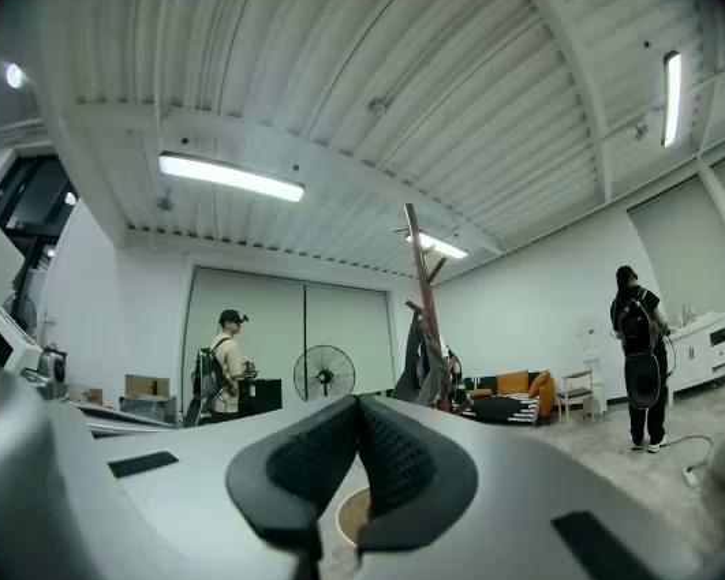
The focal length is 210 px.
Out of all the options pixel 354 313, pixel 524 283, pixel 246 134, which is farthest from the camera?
pixel 354 313

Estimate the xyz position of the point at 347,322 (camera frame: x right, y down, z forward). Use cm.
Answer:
(-32.3, 71.0, 440.8)

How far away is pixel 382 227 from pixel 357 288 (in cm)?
183.4

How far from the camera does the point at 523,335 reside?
3.270 m

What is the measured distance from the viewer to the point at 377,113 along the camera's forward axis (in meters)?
1.513

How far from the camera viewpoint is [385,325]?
4.969 meters

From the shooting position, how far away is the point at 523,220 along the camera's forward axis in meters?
3.103

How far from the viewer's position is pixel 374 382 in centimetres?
441.4

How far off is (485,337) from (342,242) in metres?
3.493

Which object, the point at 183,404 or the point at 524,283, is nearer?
the point at 183,404

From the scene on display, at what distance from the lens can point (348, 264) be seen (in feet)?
14.603

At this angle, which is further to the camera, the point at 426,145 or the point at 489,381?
the point at 489,381

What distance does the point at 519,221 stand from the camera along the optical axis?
314.6 centimetres

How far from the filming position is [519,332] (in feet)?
10.979

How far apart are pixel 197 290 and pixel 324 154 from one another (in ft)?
9.929

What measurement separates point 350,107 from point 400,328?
4.403 m

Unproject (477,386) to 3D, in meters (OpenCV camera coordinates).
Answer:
(2.401, 2.016, 3.776)

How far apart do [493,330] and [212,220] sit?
17.761 ft

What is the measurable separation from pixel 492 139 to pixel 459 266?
3.168 metres

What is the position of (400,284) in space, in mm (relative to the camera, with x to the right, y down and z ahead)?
(981, -140, 5236)

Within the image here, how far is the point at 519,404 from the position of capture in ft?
8.300

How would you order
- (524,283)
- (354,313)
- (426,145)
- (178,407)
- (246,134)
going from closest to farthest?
(246,134), (426,145), (178,407), (524,283), (354,313)

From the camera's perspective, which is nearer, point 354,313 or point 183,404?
point 183,404
